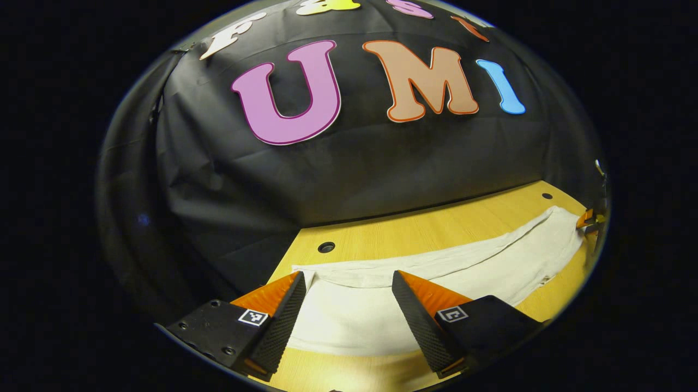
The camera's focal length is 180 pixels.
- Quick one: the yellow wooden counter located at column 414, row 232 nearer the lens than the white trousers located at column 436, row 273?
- nope
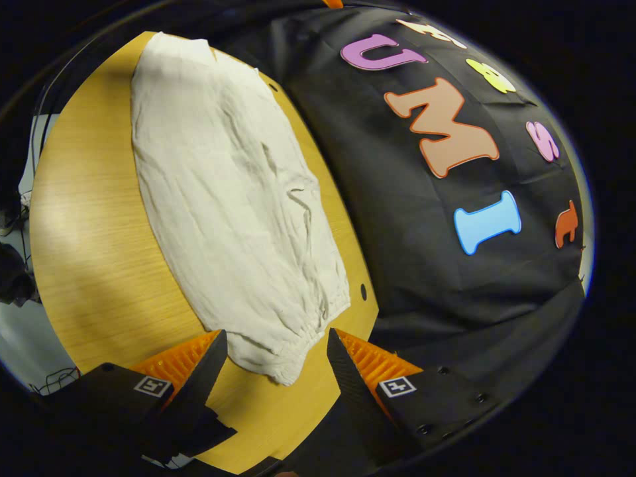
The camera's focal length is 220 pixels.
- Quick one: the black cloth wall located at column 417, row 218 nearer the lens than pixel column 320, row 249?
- nope
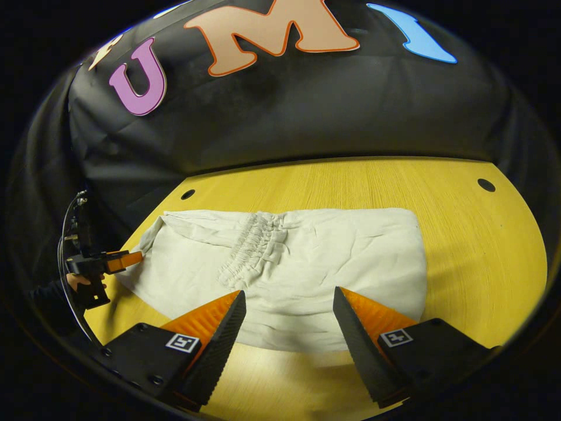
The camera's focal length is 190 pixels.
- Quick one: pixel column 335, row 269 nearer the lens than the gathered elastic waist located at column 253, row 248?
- yep
